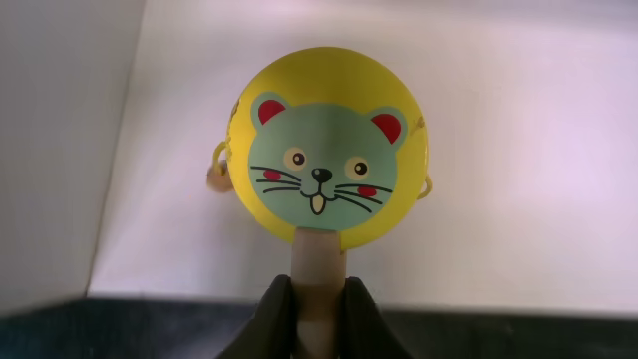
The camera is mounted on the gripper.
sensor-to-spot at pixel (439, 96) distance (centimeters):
15
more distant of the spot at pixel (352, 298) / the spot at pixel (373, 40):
spot at pixel (373, 40)
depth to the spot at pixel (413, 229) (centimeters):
13
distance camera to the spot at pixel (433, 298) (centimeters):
13
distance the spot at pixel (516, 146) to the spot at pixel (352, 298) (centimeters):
11
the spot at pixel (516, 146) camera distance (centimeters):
15
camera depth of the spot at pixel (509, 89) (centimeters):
15
